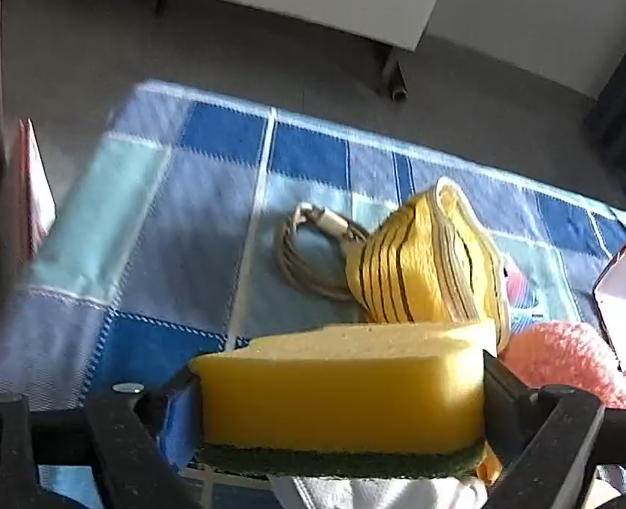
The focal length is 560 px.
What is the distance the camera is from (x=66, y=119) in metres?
0.940

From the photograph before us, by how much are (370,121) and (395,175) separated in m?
0.850

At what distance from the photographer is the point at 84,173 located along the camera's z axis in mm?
311

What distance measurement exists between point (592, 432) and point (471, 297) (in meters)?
0.162

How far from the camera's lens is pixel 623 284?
361 millimetres

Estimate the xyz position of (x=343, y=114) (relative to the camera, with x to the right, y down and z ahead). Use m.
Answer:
(0.066, -0.308, 1.203)

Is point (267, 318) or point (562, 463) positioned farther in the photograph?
point (267, 318)

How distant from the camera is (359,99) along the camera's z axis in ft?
4.181

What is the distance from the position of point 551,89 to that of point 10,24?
5.210 feet

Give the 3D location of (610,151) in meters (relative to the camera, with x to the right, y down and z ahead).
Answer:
(0.856, -0.295, 1.429)

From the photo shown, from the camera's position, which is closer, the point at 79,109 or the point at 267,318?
the point at 267,318

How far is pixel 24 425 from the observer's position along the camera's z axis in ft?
0.276

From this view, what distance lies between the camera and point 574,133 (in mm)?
1540

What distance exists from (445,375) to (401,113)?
4.079 feet

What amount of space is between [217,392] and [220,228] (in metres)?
0.199

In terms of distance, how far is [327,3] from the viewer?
3.477 feet

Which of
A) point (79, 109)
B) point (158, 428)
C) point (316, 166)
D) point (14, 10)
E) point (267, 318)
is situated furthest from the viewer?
point (14, 10)

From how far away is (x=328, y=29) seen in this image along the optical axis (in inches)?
58.62

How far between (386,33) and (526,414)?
3.700 ft

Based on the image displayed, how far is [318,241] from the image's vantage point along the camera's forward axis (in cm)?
32.5

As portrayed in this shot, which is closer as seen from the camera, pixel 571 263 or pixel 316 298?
pixel 316 298

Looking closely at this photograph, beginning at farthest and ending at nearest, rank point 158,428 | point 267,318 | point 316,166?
point 316,166
point 267,318
point 158,428

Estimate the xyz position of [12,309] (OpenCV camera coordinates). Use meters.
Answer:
(-0.143, 0.027, 0.237)
